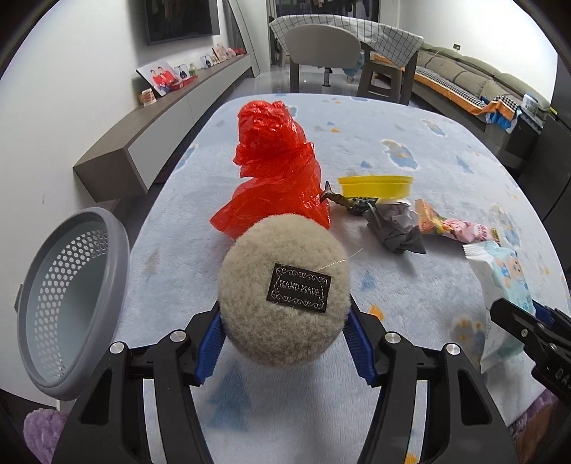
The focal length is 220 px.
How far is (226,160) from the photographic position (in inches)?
11.16

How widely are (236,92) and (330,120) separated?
7.268 feet

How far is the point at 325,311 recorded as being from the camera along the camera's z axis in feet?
0.283

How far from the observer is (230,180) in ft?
0.838

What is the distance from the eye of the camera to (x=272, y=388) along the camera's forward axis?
0.411 ft

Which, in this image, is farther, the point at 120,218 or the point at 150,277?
the point at 120,218

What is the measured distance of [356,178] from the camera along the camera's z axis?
194mm

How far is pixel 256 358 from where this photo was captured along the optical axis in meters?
0.084

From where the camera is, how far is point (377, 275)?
176 mm

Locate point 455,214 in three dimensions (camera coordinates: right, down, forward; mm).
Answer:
(217, -31, 217)

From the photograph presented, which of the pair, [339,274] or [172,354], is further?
[339,274]

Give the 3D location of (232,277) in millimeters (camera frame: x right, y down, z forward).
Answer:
(-23, 16, 91)

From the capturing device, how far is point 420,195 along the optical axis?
0.237 meters

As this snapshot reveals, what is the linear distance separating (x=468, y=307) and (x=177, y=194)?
347 millimetres

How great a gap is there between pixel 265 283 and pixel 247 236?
24 millimetres

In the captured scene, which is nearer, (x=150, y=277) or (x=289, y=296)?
(x=289, y=296)

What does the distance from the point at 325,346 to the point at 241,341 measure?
36 millimetres

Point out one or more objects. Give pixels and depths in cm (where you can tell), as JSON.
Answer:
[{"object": "grey paper wad", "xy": [396, 228], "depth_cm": 17.9}, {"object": "round beige plush ball", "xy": [282, 286], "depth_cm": 8.6}, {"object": "crumpled red plastic bag", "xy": [275, 161], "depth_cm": 16.9}, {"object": "yellow lid", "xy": [375, 186], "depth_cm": 18.6}, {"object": "grey perforated basket", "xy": [71, 303]}]
